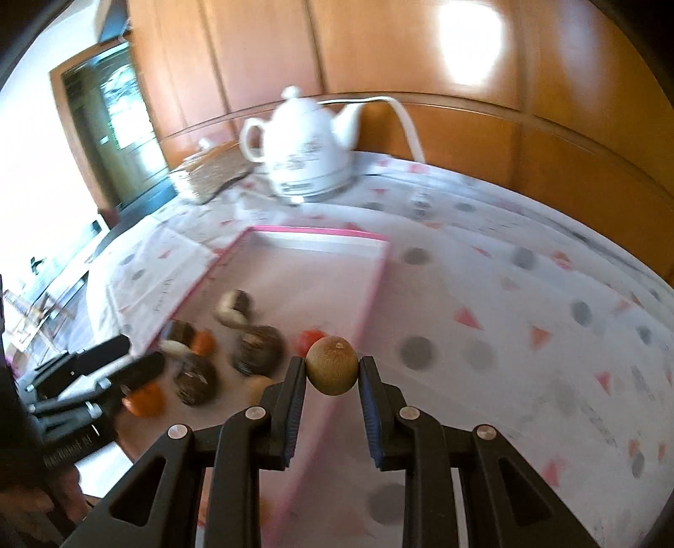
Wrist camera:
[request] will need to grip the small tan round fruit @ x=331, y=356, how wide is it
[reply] The small tan round fruit @ x=331, y=356 is roughly 0.9 inches across.
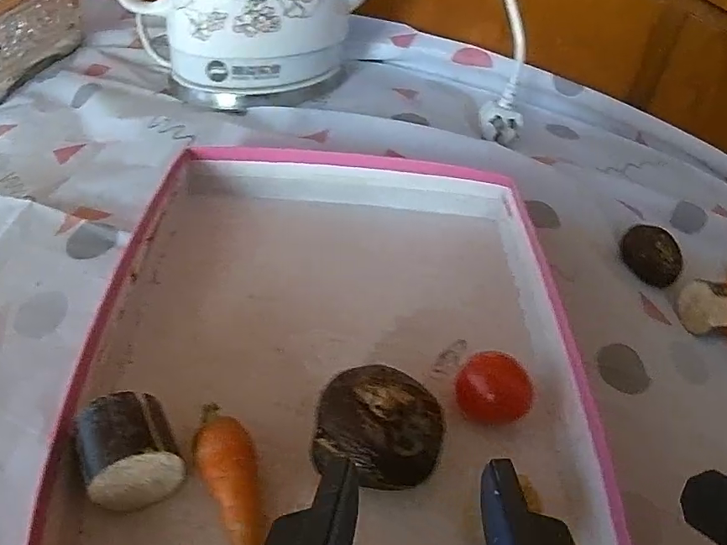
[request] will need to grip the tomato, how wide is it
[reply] The tomato is roughly 1.2 inches across.
